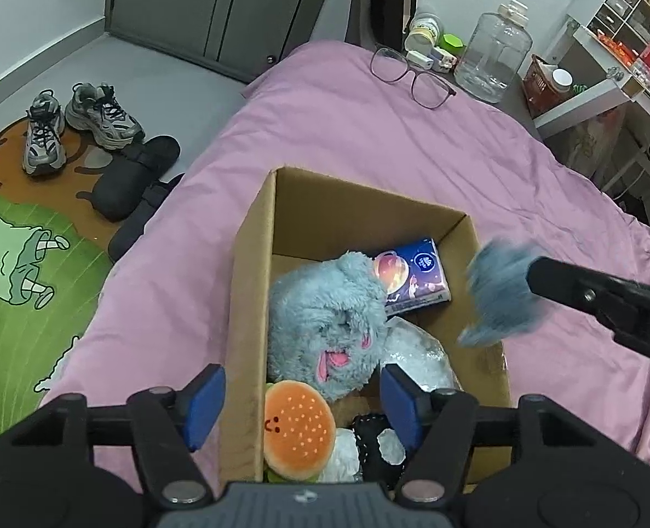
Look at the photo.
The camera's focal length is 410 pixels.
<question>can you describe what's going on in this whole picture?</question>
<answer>an open cardboard box sits on pink bedding, holding a fluffy blue item, a burger-shaped plush and a few other things, with a black gripper in front of it. another black gripper on the right is by something fluffy and blue-grey. shoes and a colourful mat are on the floor to the left, and glasses and bottles are near the top.</answer>
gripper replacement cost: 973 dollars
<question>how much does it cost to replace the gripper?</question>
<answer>973 dollars</answer>
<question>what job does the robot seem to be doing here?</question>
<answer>packing or unpacking a box</answer>
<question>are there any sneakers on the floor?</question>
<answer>yes, there's a pair of sneakers at the left.</answer>
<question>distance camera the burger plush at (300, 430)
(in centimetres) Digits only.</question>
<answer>21.4</answer>
